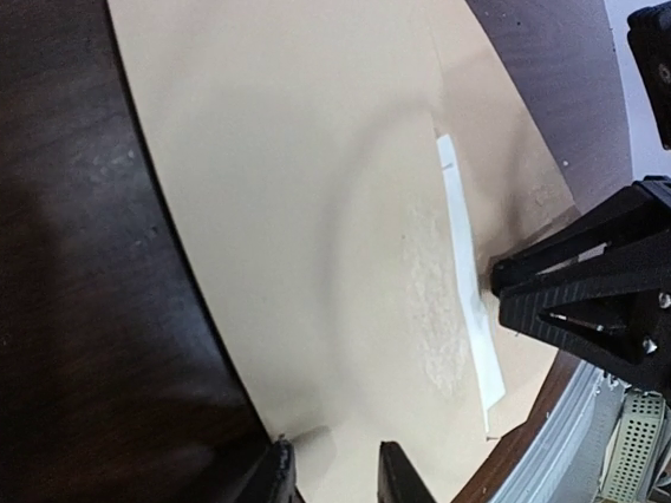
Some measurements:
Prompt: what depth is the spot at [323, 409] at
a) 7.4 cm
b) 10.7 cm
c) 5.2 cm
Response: b)

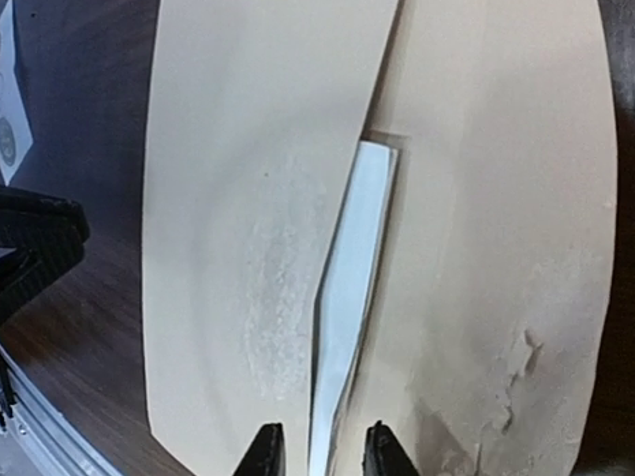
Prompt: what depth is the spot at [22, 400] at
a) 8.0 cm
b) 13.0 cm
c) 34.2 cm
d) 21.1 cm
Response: c)

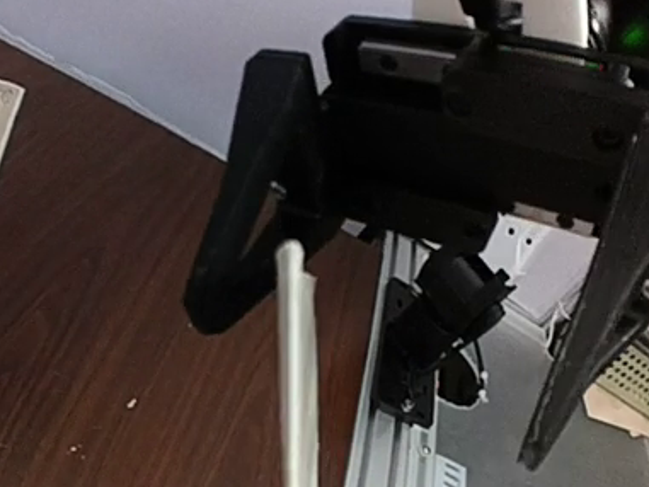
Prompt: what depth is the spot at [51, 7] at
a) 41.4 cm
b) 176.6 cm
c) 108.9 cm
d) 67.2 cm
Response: d)

